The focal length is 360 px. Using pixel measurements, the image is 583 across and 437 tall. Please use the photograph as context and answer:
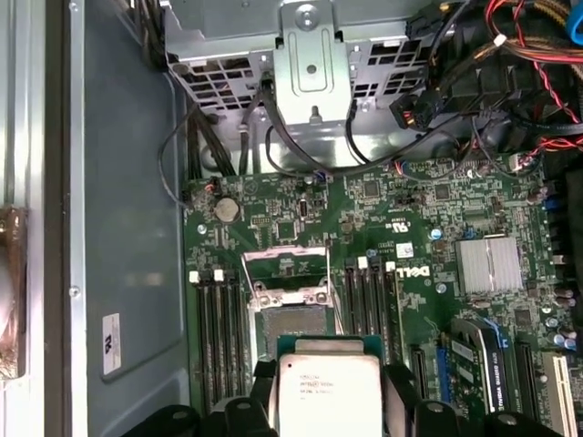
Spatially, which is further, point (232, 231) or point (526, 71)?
point (232, 231)

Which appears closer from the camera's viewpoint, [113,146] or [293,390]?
[293,390]

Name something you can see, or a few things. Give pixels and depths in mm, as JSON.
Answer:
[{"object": "ribbed silver heatsink", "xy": [489, 264], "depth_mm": 281}, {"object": "cpu cover", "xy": [293, 297], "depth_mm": 292}, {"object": "metal drive cage", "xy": [310, 55], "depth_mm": 233}]

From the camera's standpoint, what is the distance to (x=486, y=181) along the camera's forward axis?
29.8 centimetres

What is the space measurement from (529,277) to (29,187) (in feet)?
1.510

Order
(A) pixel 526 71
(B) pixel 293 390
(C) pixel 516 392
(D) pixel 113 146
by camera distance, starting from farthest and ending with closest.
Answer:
(C) pixel 516 392 > (A) pixel 526 71 > (D) pixel 113 146 > (B) pixel 293 390

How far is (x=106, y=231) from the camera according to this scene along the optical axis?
7.70 inches

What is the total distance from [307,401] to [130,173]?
173 mm

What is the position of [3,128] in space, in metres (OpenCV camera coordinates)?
(-0.291, -0.096, 0.359)

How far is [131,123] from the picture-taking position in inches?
9.28

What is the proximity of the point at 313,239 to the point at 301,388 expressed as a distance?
0.166m

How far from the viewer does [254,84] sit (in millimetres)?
281

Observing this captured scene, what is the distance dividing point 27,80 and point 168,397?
0.341m

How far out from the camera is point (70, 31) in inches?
6.79

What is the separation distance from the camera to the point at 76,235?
16.1 centimetres

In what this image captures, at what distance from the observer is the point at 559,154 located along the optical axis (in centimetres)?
27.2

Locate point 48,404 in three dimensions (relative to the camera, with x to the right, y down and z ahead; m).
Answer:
(-0.104, 0.077, 0.152)

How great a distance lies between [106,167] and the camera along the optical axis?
19.8 cm
